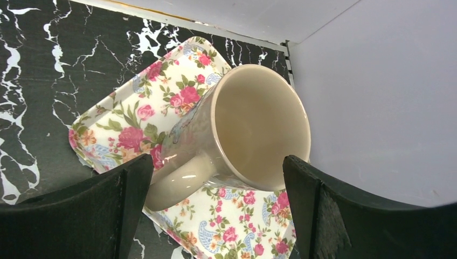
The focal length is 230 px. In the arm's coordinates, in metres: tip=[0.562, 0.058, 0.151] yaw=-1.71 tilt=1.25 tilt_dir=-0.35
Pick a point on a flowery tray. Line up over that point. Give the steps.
Flowery tray: pixel (229, 223)
Where the gripper would land: (157, 180)
Offset right in the picture ≈ 0.093 m
Offset up in the picture ≈ -0.048 m
Picture right, in the arm's axes = (cos(yaw), sin(yaw)) = (cos(-1.71), sin(-1.71)) = (-0.139, -0.990)
Picture up, in the arm's axes = (-sin(yaw), cos(yaw)) = (0.990, -0.139)
Move = offset right · picture right + offset up · picture up = 0.093 · (-0.139, -0.990) + (-0.048) · (0.990, -0.139) = (-0.060, -0.085) m
New position = tip + move = (0.562, 0.058) + (-0.060, -0.085) = (0.502, -0.027) m
Length of the move = √((-0.060)² + (-0.085)²) = 0.104 m
Lined up before moving (within 0.02 m)? 0.104 ≥ 0.02, so no
